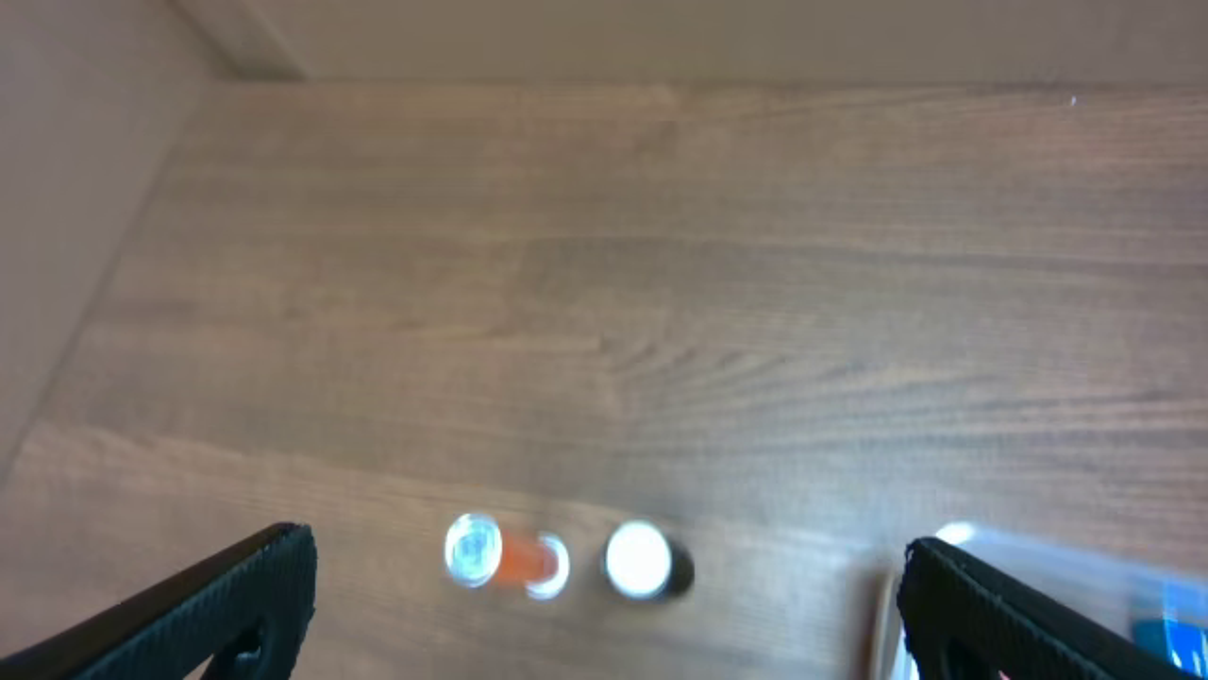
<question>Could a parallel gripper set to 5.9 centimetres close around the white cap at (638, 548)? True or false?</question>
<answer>true</answer>
